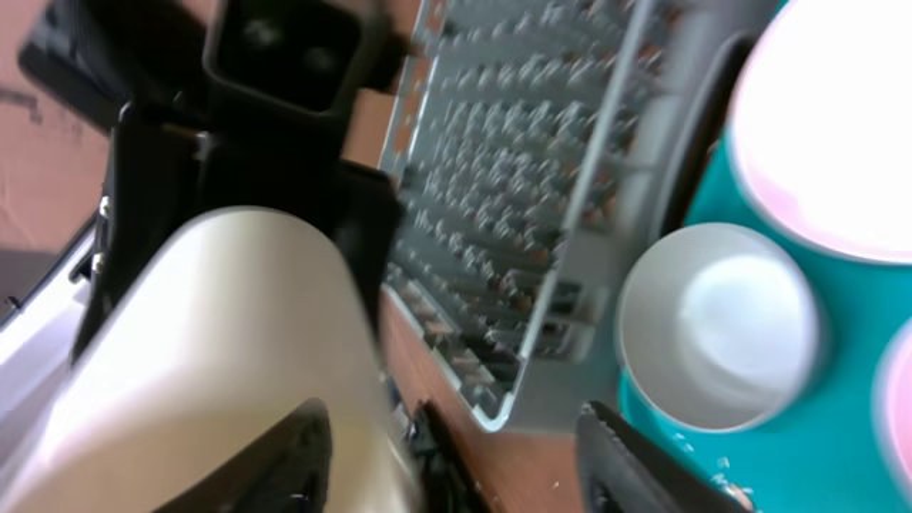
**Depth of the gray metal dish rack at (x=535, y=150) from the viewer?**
Maybe 0.496m.

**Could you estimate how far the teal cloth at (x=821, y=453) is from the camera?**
It's about 0.242m away.

